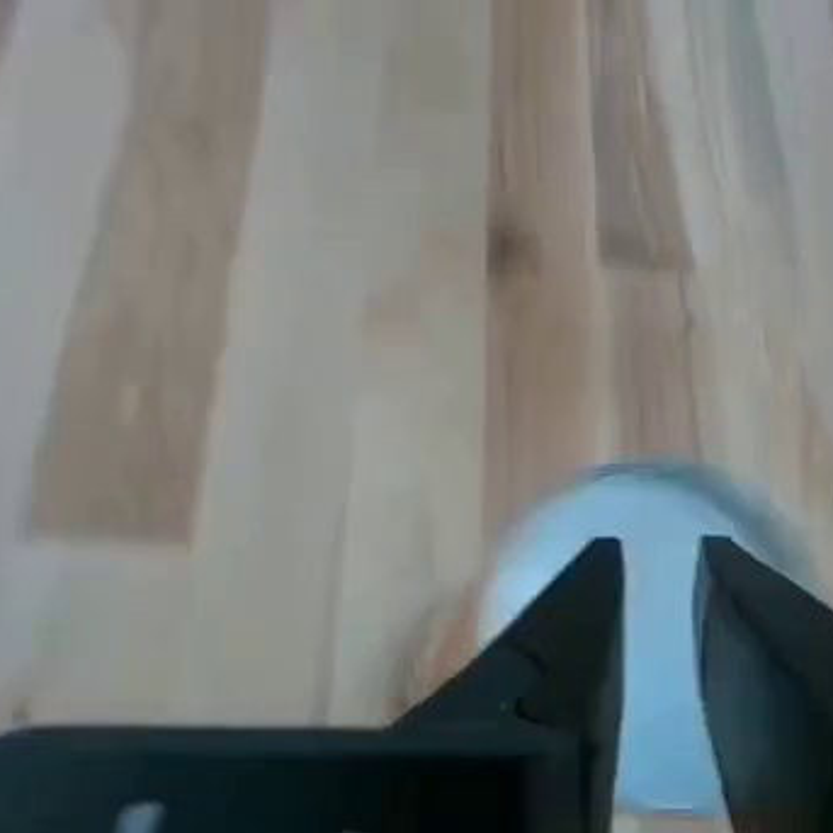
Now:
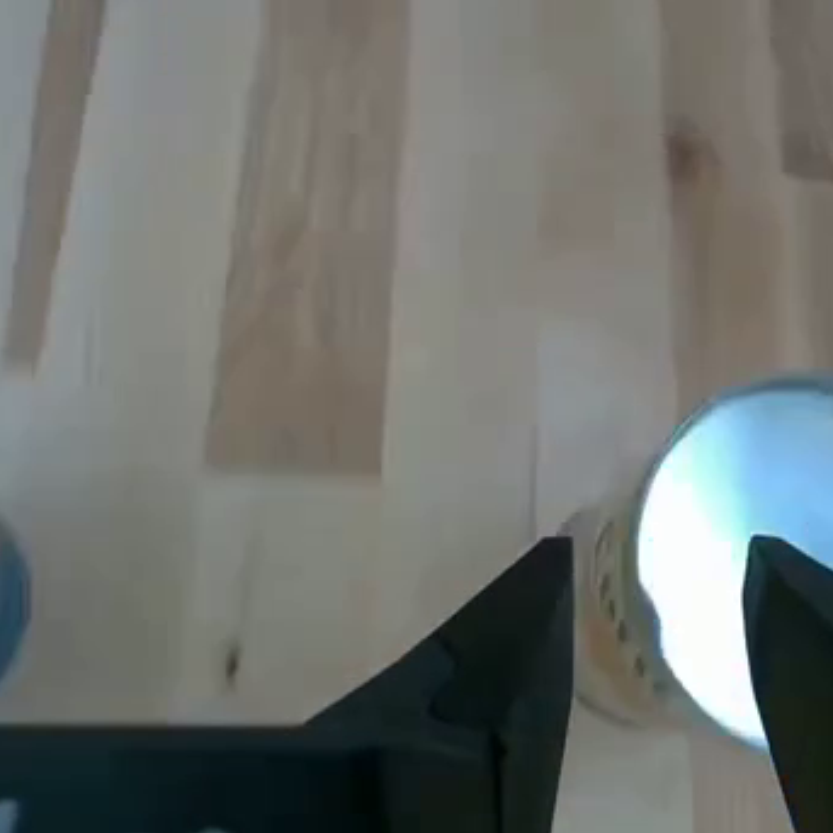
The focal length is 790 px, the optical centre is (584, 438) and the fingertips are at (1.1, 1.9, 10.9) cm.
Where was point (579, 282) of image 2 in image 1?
[395, 367]
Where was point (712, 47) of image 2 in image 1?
[539, 154]
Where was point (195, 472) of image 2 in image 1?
[9, 538]
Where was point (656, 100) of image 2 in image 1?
[483, 198]
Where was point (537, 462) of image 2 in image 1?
[344, 535]
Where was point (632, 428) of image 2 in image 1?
[437, 501]
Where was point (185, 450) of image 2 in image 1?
[1, 520]
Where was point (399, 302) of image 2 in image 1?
[222, 386]
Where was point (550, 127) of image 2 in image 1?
[379, 227]
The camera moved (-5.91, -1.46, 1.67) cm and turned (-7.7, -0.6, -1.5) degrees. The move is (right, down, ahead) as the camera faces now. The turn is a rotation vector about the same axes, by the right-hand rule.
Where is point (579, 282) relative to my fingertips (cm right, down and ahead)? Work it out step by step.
Same point in image 1: (395, 367)
Lens distortion: small
Corrected for the turn = (395, 367) rotated by (7.7, 0.6, 1.5) degrees = (403, 253)
Shift in x = 403 - 579 = -176 px
Pixels from centre = 403 - 584 = -181 px
Depth = (focal length * move right - pixels from centre * move ahead) / shift = (790 * (-5.91) - (-181) * 1.67) / (-176) = (-4668.9 - (-302.27)) / (-176) = -4366.63 / (-176) = 24.8 cm
Right of the camera = (x - centre x) * depth / focal length = (579 - 584) * 24.8 / 790 = -0.2 cm
Down from the camera = (y - centre y) * depth / focal length = (282 - 438) * 24.8 / 790 = -4.9 cm
Offset = (right, down, depth) - fingertips = (-0.2, -4.9, 24.8) - (1.1, 1.9, 10.9) = (-1.3, -6.8, 13.9) cm
Between the fingers? no
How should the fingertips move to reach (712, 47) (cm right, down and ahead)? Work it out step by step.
Same point in image 1: (539, 154)
Lens distortion: small
Corrected for the turn = (539, 154) rotated by (7.7, 0.6, 1.5) degrees = (554, 26)
Shift in x = 554 - 712 = -158 px
Pixels from centre = 554 - 584 = -30 px
Depth = (focal length * move right - pixels from centre * move ahead) / shift = (790 * (-5.91) - (-30) * 1.67) / (-158) = (-4668.9 - (-50.1)) / (-158) = -4618.8 / (-158) = 29.2 cm
Right of the camera ~ 4.8 cm
Down from the camera ~ -14.6 cm
Offset = (right, down, depth) - fingertips = (4.8, -14.6, 29.2) - (1.1, 1.9, 10.9) = (3.7, -16.5, 18.3) cm
Between the fingers? no
